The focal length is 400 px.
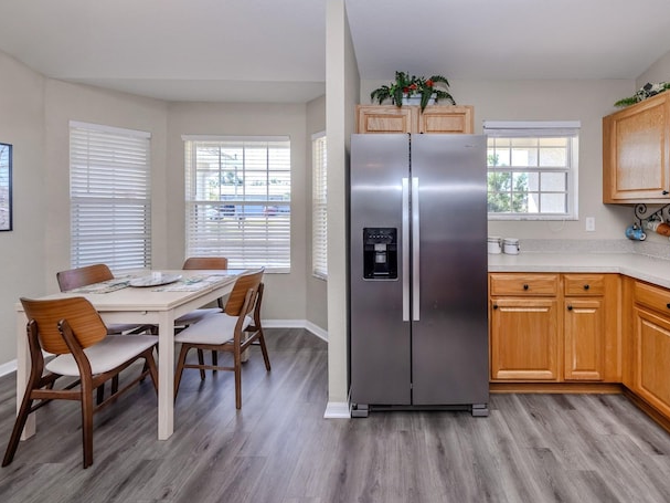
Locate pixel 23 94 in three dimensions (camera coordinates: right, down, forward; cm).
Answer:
(-266, -134, 341)

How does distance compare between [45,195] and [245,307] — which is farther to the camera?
[45,195]

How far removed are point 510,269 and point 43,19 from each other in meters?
3.65

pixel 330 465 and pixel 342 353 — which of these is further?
pixel 342 353

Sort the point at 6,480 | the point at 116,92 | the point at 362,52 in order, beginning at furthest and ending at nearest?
1. the point at 116,92
2. the point at 362,52
3. the point at 6,480

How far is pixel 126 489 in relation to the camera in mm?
1826

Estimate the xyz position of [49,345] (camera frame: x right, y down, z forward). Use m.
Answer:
(-1.45, 0.48, 2.01)

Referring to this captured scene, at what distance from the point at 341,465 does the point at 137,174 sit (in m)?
3.73

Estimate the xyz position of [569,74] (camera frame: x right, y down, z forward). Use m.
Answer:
(1.99, -1.50, 3.44)

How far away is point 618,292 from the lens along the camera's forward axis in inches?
108

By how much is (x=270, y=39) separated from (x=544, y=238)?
2815mm

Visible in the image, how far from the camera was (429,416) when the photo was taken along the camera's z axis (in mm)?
2532

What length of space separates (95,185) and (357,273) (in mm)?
3140

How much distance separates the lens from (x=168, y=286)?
107 inches

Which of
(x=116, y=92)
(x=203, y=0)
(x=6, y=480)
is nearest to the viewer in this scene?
(x=6, y=480)

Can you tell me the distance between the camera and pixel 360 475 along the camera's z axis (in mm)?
1932

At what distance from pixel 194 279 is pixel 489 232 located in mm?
2539

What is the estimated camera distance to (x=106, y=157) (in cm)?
411

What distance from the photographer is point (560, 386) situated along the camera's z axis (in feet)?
9.30

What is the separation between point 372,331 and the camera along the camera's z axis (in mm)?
2490

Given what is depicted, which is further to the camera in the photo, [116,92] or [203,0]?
[116,92]

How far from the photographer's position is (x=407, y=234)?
2430 millimetres

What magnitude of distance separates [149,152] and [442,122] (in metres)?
3.13
